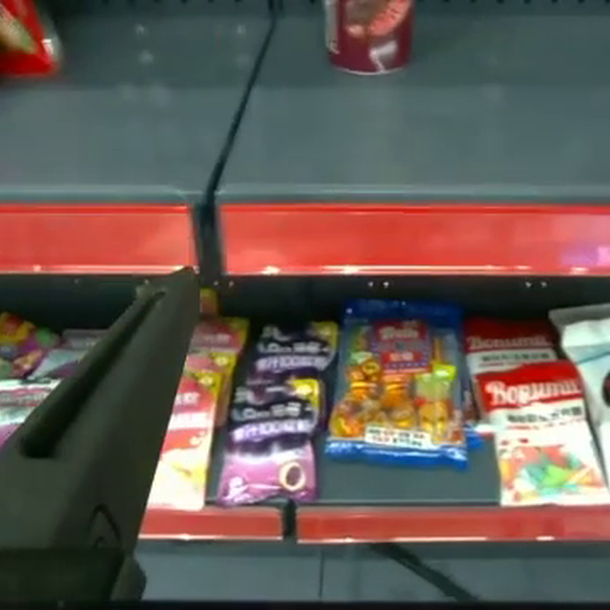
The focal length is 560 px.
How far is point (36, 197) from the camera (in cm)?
32.2
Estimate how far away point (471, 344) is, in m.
0.756
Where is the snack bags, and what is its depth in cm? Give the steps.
Location: (393, 382)
Edge pixels: (337, 381), (459, 383)
Size in the image = sqrt((459 - 337)^2 + (383 - 381)^2) = 122 px
Real size ≈ 15.1 cm
Distance from the camera = focal length * real size / size in the image = 560 * 15.1 / 122 = 69.3 cm
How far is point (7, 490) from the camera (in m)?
0.072
